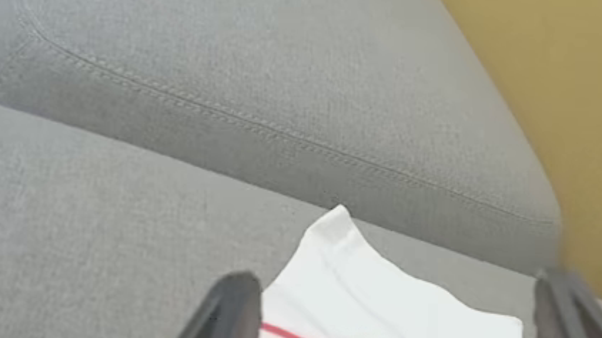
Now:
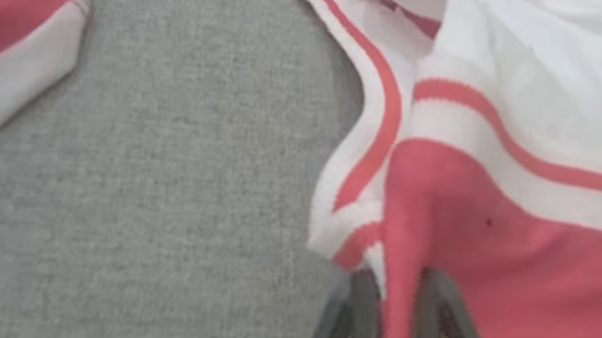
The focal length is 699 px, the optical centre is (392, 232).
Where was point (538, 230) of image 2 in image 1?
out of view
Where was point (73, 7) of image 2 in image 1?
out of view
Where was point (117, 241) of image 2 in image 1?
out of view
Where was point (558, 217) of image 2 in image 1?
out of view
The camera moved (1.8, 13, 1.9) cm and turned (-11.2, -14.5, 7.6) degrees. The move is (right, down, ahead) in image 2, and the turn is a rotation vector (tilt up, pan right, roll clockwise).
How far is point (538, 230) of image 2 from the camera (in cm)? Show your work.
Same point in image 1: out of view, so can't triangulate
Estimated depth ≈ 13.1 cm
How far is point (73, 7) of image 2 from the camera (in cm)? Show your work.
Same point in image 1: out of view, so can't triangulate
Estimated depth ≈ 17.1 cm
